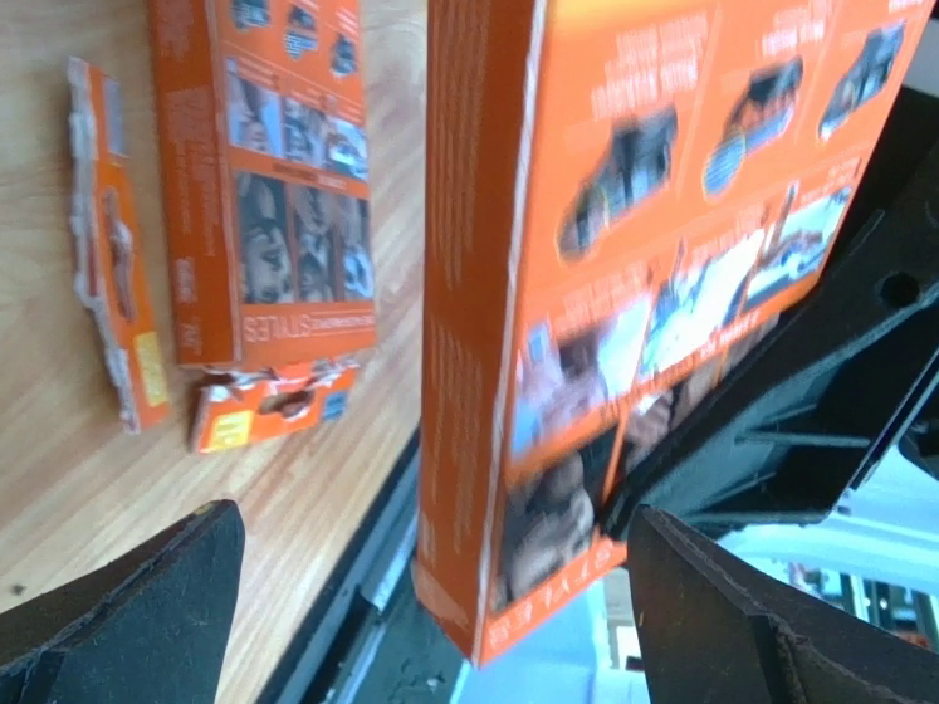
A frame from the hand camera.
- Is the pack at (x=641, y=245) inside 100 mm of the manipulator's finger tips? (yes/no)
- yes
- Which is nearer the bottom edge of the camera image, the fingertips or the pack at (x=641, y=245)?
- the fingertips
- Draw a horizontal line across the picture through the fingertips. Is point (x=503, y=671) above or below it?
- below
